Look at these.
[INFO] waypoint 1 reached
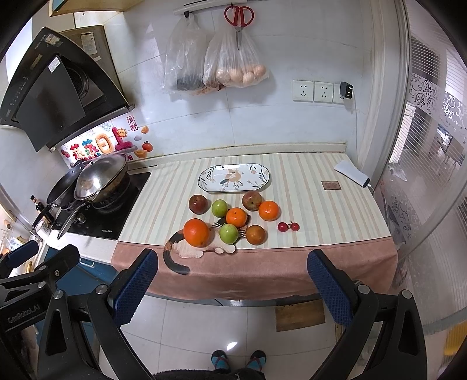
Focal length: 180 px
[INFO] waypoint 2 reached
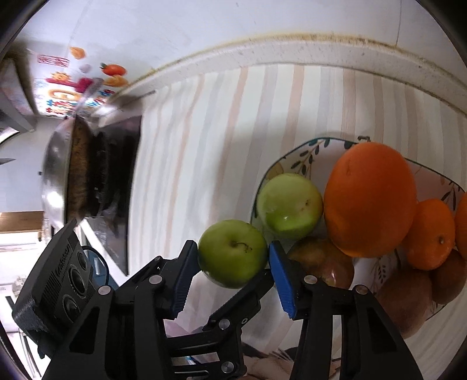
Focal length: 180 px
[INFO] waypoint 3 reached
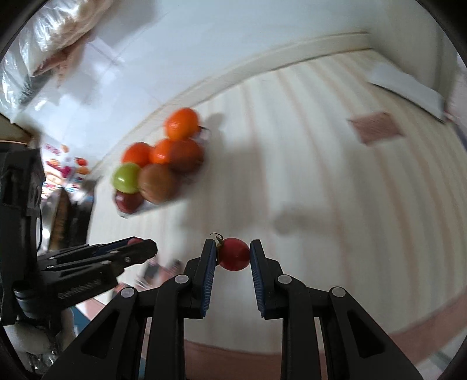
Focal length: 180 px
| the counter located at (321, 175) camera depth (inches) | 8 |
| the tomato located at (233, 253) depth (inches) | 5 |
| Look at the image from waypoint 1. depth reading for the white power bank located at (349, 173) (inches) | 25 |
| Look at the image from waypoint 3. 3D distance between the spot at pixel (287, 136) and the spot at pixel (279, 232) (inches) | 6 |
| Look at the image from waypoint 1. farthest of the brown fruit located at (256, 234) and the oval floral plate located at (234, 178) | oval floral plate |
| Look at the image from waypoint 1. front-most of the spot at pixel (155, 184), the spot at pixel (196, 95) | spot at pixel (196, 95) |
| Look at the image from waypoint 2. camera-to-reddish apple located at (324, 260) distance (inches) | 5 |
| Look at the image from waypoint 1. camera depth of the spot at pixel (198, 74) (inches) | 19 |
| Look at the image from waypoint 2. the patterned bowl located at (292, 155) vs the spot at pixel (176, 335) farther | spot at pixel (176, 335) |
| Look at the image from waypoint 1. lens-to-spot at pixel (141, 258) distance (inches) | 4 |
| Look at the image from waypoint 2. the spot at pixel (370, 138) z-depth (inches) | 6 |
